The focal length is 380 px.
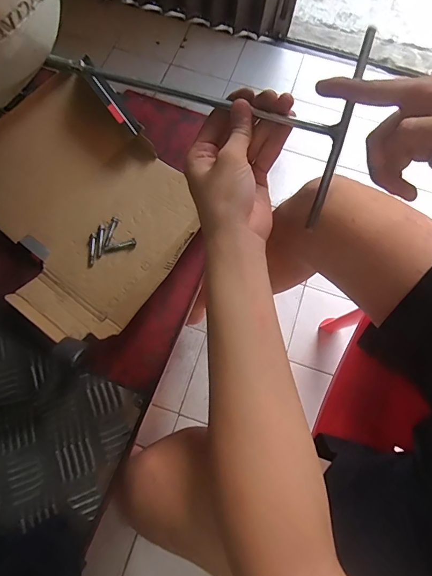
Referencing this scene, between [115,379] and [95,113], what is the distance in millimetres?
338

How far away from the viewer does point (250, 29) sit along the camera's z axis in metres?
1.237

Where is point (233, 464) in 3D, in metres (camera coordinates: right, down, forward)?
(0.012, 0.118, 0.257)

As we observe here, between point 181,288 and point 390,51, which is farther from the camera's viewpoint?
point 390,51

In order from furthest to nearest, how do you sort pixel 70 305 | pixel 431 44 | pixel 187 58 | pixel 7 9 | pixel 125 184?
pixel 431 44 → pixel 187 58 → pixel 125 184 → pixel 70 305 → pixel 7 9

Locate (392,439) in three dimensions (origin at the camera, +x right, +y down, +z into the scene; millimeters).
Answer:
(238, 205, 520)

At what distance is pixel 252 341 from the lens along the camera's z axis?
29.2 cm

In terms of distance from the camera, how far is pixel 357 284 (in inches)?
17.99

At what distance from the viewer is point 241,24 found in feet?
4.031

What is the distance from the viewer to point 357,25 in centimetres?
134.6

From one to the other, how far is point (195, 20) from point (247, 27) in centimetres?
17.4

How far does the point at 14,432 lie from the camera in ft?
1.313

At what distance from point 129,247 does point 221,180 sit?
0.723 ft

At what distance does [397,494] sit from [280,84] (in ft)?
3.935

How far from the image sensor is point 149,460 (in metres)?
0.318

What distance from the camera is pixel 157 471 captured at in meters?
0.307

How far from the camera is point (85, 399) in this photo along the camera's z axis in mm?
413

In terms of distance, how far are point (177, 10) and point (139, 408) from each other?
4.341 feet

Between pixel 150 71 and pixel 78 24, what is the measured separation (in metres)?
0.316

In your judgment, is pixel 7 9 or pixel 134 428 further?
pixel 134 428

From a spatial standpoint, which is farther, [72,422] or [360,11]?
[360,11]

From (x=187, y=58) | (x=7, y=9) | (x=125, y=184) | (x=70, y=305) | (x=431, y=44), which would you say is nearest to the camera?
(x=7, y=9)

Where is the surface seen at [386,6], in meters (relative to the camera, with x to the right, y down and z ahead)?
(0.617, -1.017, 1.389)
